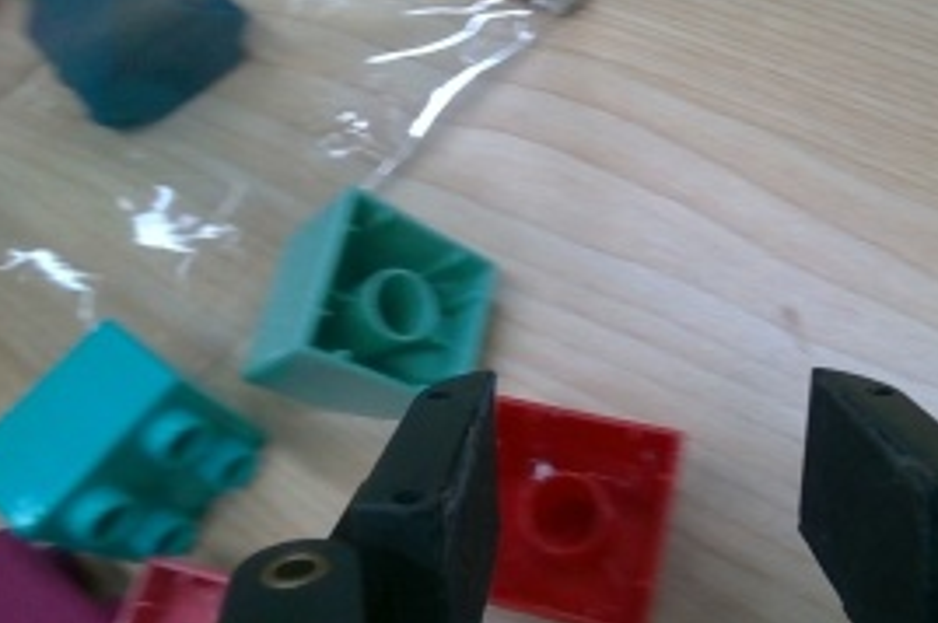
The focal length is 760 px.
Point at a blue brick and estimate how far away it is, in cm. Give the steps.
Location: (99, 467)
Opposite edges: (36, 390), (195, 532)
Span in the image = sqrt((195 - 36)**2 + (532 - 390)**2) = 213 px
Real span ~ 3.5 cm
Distance from the camera = focal length * real span / span in the image = 760 * 3.5 / 213 = 12.5 cm
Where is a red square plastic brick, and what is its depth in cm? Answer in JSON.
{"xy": [586, 467], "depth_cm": 11.8}
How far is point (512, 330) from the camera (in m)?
0.15
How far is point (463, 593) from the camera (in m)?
0.08
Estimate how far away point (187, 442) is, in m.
0.12
